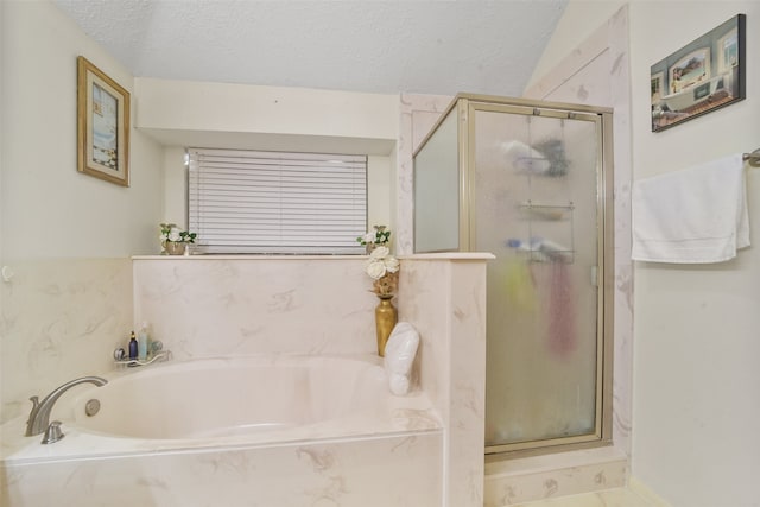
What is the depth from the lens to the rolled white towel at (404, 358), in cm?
135.0
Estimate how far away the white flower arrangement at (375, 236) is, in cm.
208.8
